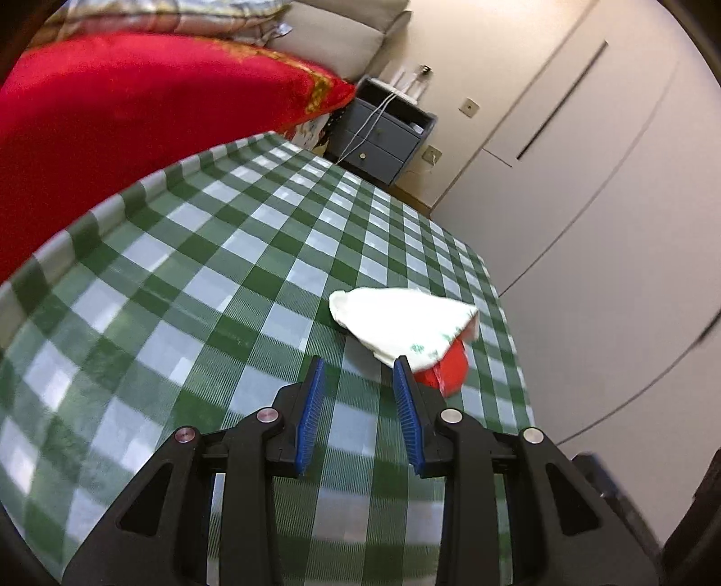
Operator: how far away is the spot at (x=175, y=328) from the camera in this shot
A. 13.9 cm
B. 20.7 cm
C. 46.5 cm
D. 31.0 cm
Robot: A.
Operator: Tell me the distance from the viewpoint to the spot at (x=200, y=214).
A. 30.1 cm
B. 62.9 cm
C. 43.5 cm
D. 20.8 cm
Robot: D.
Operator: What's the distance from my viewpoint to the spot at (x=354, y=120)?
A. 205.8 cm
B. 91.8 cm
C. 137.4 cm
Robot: B.
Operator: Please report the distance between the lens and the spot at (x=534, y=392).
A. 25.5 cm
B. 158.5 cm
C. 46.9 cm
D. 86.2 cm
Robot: C.
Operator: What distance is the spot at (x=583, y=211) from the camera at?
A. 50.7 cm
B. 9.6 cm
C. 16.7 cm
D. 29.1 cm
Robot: A.
